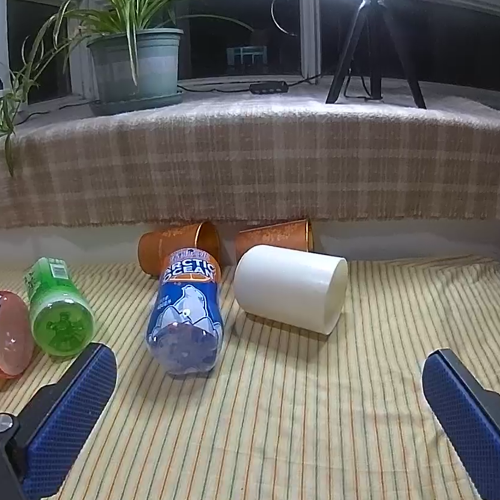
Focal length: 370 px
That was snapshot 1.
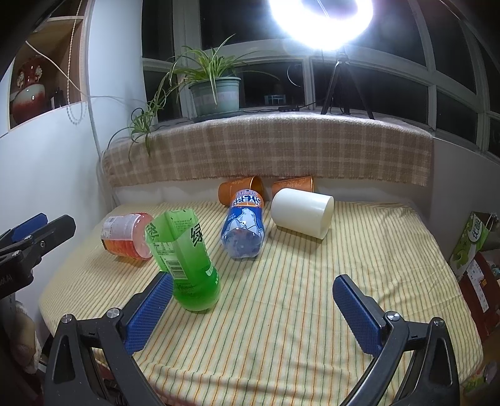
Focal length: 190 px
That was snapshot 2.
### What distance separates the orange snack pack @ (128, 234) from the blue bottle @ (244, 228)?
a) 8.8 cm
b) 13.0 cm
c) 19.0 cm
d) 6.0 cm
c) 19.0 cm

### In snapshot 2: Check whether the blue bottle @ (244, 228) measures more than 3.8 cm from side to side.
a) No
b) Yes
b) Yes

